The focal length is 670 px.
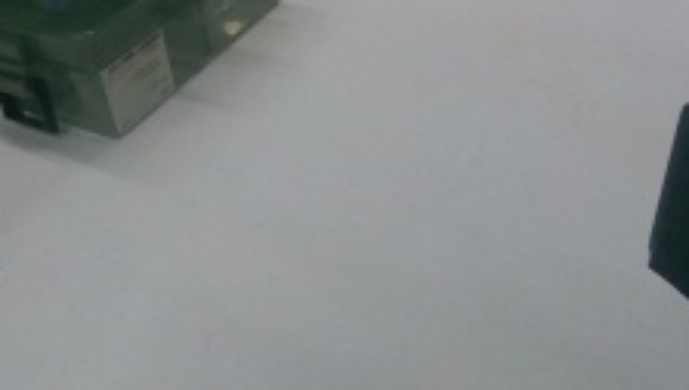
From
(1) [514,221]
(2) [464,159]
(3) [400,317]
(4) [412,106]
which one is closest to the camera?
(3) [400,317]

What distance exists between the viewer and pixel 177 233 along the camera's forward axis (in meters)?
0.21

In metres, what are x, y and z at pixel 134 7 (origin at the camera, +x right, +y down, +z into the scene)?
(-0.076, -0.068, 0.234)

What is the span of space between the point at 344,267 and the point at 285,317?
0.02 metres

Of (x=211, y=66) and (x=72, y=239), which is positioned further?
(x=211, y=66)

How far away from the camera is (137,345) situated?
0.18 metres

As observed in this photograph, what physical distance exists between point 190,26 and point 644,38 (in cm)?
18.3

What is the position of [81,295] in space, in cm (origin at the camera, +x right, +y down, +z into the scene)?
(-7.8, 3.0, 19.4)

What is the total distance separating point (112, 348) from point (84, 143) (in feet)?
0.33

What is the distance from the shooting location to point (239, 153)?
242 millimetres

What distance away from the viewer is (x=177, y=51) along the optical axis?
26.3 cm

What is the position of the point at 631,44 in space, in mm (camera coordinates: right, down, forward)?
(114, -60, 277)

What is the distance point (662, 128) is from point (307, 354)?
14.5cm

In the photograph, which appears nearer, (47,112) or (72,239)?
(72,239)

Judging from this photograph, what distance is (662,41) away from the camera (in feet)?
0.91

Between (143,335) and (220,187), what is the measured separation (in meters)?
0.06

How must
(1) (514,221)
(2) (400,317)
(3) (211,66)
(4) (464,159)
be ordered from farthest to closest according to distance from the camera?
(3) (211,66), (4) (464,159), (1) (514,221), (2) (400,317)

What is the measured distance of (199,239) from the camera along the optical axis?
209mm

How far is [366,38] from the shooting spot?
298mm

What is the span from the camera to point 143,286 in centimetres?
19.5

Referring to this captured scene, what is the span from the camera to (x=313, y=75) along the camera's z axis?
277 millimetres

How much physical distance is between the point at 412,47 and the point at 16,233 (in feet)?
0.57

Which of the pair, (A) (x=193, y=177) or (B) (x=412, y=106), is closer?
(A) (x=193, y=177)
